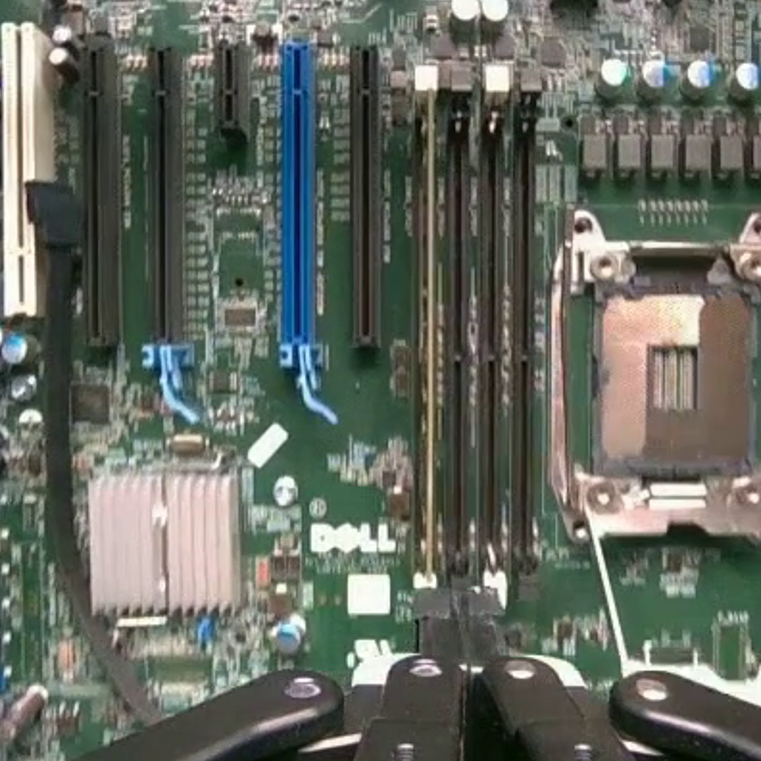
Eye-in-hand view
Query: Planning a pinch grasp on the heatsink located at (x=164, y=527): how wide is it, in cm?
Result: 4.5
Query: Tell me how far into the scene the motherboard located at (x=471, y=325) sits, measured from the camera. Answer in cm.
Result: 23.6
